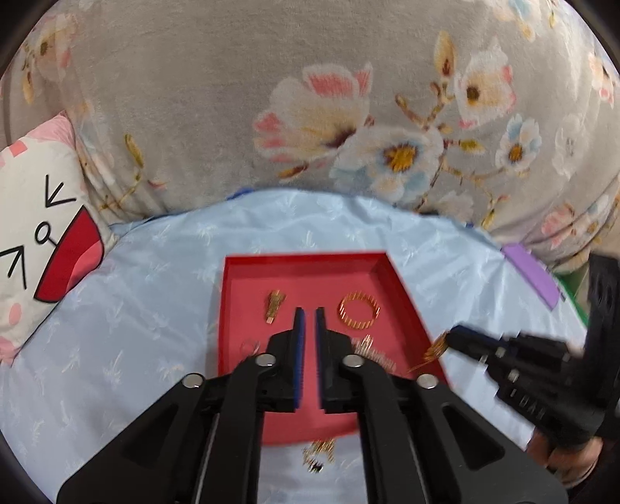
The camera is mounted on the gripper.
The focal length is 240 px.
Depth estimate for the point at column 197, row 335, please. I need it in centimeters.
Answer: 26.6
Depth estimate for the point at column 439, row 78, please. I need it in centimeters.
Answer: 25.9
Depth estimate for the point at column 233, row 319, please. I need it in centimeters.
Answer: 29.2
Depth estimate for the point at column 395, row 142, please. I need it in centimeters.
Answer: 36.3
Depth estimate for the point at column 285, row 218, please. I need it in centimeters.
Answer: 41.6
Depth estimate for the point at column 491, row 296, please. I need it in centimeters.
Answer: 37.0
